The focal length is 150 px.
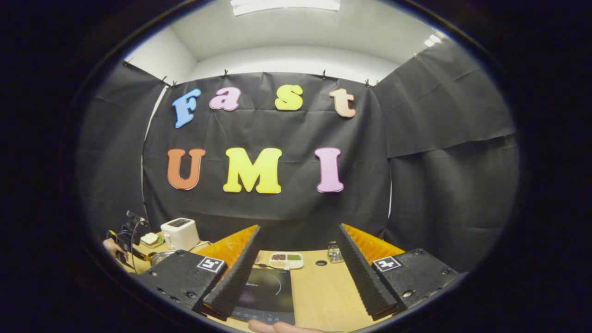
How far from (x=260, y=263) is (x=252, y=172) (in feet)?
1.808

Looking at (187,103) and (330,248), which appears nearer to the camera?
(330,248)

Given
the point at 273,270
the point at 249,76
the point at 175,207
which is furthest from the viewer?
the point at 249,76

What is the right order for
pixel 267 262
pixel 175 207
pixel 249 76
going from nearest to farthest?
pixel 267 262, pixel 175 207, pixel 249 76

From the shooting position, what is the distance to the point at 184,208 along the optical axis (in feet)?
2.395

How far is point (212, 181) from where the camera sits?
79.3 centimetres

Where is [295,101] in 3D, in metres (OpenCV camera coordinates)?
(-0.008, -0.506, 0.882)

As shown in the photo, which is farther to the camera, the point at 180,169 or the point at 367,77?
the point at 367,77

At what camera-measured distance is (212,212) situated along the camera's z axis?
0.774m

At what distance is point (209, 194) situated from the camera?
2.568ft

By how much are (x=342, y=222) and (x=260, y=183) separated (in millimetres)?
557

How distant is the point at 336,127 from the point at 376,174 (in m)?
0.422

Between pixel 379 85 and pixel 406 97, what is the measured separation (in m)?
0.367

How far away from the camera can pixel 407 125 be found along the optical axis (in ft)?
2.147

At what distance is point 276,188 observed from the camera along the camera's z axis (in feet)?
2.684

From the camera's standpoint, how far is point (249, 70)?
97.9cm

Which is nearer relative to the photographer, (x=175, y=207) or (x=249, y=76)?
(x=175, y=207)

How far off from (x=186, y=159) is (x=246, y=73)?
0.865 metres

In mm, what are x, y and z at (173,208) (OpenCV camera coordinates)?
(-826, 294, 698)

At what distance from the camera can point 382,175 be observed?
839mm

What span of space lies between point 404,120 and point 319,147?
0.580m

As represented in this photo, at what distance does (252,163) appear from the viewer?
0.824 m

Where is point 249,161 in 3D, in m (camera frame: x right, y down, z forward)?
(-0.270, -0.057, 0.822)
